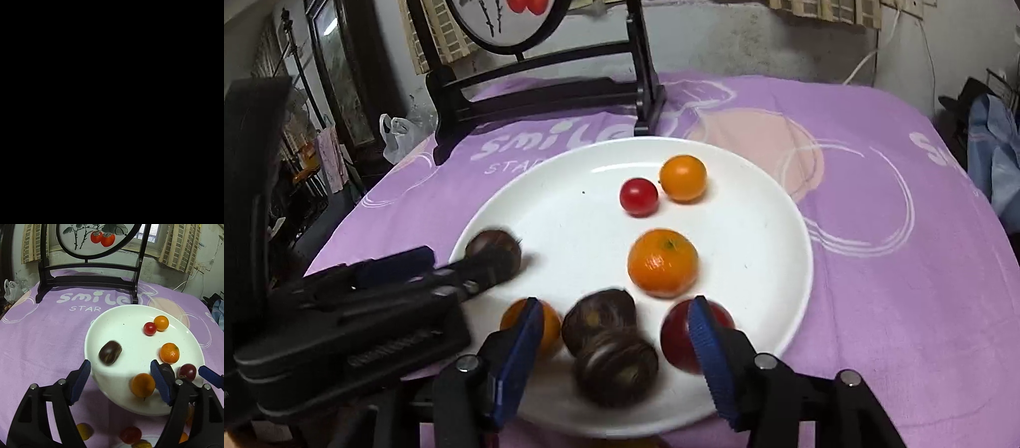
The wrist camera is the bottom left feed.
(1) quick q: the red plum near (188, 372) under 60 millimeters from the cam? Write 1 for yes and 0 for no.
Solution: 0
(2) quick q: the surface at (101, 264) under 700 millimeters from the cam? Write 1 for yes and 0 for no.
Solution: 1
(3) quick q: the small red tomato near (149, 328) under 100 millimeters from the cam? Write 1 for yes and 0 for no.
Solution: 0
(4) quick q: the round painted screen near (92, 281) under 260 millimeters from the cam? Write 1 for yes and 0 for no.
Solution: 0
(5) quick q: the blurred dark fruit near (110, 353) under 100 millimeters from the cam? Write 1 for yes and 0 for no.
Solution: 0
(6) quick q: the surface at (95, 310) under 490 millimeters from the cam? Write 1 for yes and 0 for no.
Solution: 1
